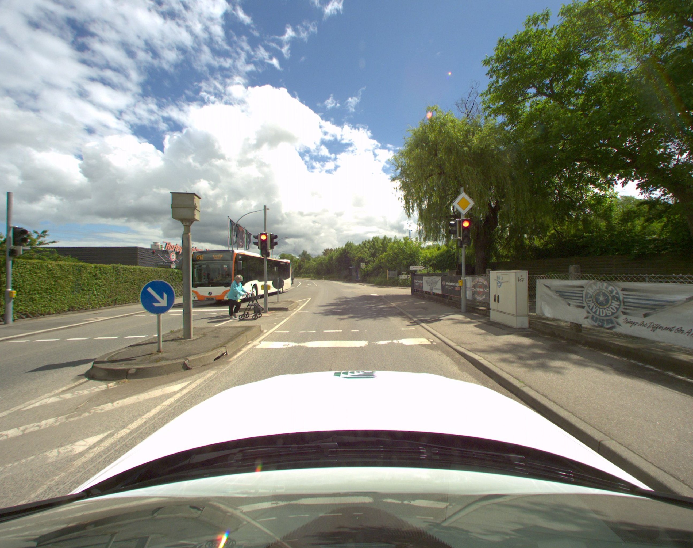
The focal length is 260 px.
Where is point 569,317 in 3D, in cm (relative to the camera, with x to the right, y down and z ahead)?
(426, 87, 506)

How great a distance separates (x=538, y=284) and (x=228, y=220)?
97.2ft

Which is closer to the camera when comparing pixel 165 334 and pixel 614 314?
pixel 614 314

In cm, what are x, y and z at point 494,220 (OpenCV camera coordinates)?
(1023, -363, 1852)

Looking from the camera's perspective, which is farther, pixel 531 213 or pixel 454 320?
pixel 531 213

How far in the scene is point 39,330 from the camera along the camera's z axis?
7674mm

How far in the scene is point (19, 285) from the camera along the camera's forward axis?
8821 mm

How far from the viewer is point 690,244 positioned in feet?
35.4

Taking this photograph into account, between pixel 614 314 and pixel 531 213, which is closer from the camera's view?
pixel 614 314

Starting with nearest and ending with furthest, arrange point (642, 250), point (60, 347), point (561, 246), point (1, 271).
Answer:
point (60, 347) < point (1, 271) < point (642, 250) < point (561, 246)

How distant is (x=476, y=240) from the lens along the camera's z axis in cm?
1917

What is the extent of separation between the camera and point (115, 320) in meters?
9.56

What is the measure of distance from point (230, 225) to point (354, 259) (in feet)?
106

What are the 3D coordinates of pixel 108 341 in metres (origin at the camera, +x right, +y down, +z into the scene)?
(-5.94, 1.65, 6.34)

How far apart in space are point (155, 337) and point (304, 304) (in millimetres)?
7172

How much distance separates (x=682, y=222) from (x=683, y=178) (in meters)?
1.89

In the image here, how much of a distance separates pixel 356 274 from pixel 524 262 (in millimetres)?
36384

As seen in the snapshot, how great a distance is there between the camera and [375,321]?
8147 mm

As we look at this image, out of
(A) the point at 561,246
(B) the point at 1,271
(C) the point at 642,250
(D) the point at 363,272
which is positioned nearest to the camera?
(B) the point at 1,271

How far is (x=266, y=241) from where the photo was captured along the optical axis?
10204 mm

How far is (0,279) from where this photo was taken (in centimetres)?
832

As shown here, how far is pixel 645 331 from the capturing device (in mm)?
3800

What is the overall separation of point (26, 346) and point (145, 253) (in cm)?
2408
